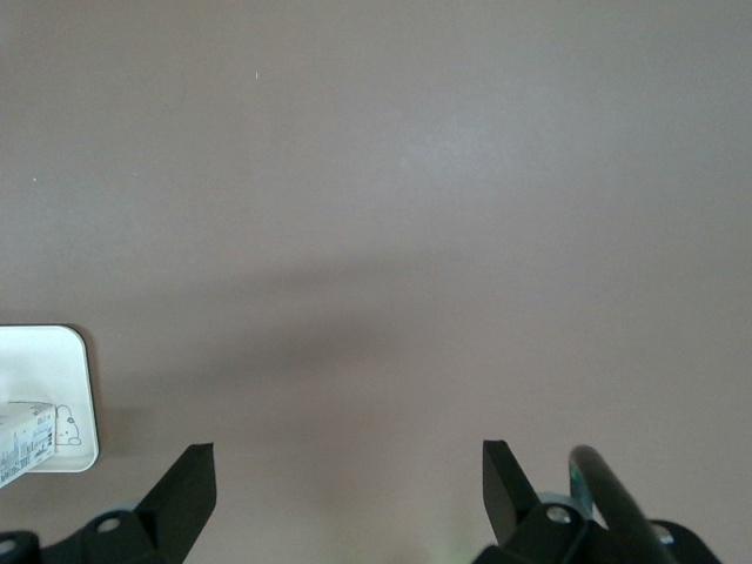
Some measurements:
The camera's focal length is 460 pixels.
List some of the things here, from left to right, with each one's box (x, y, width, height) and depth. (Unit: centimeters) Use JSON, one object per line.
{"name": "white tray", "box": [0, 325, 99, 147], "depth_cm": 63.3}
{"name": "white box", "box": [0, 402, 56, 86], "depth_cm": 59.4}

